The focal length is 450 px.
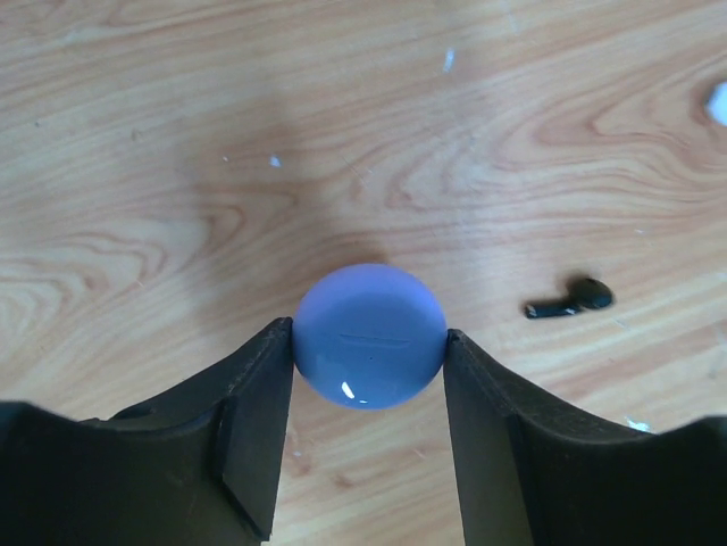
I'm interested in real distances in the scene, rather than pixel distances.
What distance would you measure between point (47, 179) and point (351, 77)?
0.324 ft

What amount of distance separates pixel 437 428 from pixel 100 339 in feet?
0.452

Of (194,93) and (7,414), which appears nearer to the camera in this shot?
(7,414)

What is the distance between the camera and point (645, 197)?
169 millimetres

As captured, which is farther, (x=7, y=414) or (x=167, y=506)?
(x=167, y=506)

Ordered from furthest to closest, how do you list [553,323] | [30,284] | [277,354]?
[553,323] → [30,284] → [277,354]

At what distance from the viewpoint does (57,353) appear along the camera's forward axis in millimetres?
155

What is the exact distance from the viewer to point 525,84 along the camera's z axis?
147 millimetres

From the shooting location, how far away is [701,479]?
0.037m

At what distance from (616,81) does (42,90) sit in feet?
0.596

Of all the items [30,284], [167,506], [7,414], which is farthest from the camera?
[30,284]

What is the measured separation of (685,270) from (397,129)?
0.450ft

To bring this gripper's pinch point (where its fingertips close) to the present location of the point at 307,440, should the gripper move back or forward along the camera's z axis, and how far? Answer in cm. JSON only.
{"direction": "forward", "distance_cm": 3.6}

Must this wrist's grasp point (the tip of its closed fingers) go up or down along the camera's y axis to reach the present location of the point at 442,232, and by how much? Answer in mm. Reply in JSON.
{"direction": "up", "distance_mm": 35}

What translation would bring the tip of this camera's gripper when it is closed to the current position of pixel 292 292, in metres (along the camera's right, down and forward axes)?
(-0.027, -0.013, 0.011)

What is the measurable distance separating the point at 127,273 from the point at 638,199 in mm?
188

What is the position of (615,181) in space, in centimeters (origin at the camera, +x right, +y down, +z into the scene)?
(9.1, -3.6, 16.5)

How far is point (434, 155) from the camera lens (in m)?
0.151

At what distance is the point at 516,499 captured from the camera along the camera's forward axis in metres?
0.072

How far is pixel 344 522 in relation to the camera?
20.5 centimetres

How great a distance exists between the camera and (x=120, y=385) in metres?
0.163

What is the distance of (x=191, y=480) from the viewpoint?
65 millimetres

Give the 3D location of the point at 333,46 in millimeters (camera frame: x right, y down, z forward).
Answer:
(-11, -70, 134)

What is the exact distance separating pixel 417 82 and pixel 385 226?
4.8cm

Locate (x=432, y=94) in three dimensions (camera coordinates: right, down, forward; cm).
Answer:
(2.0, -5.9, 14.4)

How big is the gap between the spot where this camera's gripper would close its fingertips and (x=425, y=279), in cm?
3.3

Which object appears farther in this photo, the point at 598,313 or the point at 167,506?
the point at 598,313
